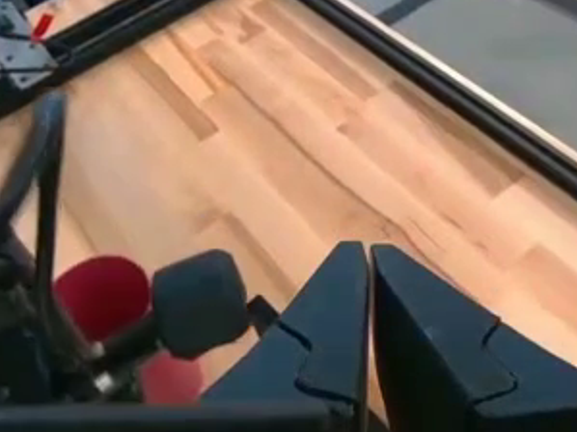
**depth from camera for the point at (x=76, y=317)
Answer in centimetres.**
43.6 cm

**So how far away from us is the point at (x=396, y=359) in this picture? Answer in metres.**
0.089 m

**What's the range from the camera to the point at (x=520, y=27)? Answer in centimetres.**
192.7 cm

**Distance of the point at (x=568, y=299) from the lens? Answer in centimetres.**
47.5 cm

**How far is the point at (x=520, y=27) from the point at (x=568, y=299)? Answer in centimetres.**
168.0 cm

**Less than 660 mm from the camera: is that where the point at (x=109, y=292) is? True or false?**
true

